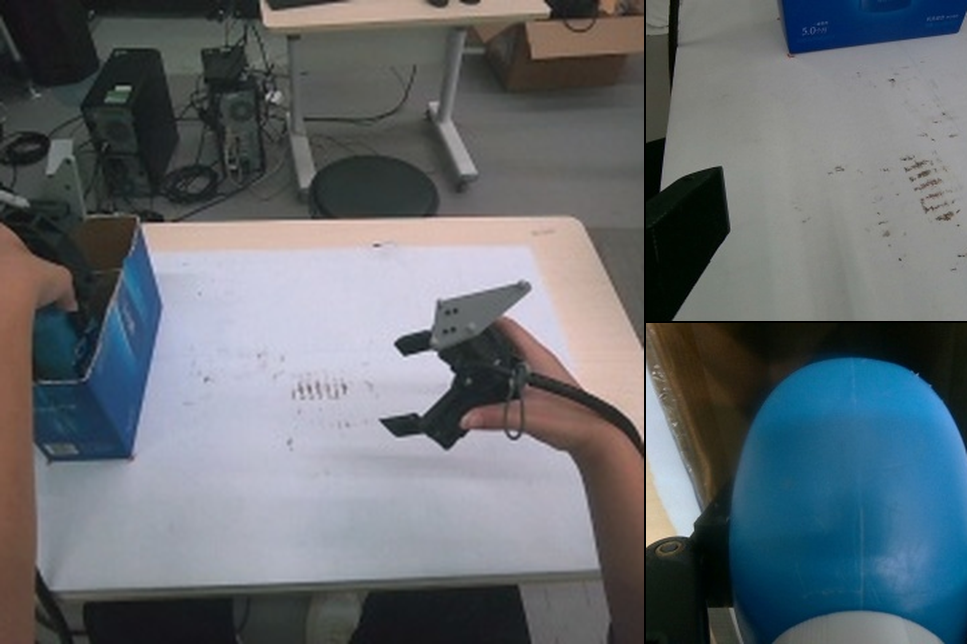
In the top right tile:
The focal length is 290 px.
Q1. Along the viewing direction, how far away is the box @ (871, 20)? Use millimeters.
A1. 360 millimeters or so.

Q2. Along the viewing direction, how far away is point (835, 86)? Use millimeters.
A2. 343 millimeters or so.

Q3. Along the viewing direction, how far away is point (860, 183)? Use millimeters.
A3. 263 millimeters or so.

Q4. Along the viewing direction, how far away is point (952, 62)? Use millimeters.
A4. 355 millimeters or so.

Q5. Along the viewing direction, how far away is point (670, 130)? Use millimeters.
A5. 321 millimeters or so.

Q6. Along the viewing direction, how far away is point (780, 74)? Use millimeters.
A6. 363 millimeters or so.

